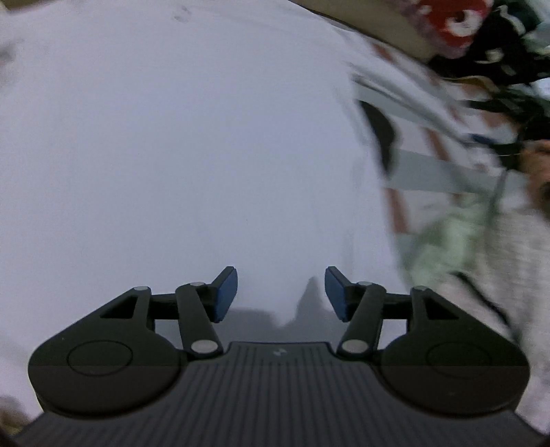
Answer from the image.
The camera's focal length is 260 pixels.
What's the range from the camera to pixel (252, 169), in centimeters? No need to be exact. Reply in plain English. From the lens, pixel (252, 169) is about 22 centimeters away.
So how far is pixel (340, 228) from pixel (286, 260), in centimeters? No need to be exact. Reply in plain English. distance from pixel (340, 228) to pixel (286, 260) is roughly 6 centimeters
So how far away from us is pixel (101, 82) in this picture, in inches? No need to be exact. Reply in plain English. From where the picture was taken, pixel (101, 82) is about 8 inches away.
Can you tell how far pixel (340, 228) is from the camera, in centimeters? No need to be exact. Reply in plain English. From the viewpoint of this photo, pixel (340, 228) is 23 centimeters away.
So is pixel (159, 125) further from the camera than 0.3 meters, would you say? no
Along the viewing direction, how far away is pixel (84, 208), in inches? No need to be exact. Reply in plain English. Pixel (84, 208) lies at roughly 6 inches from the camera.
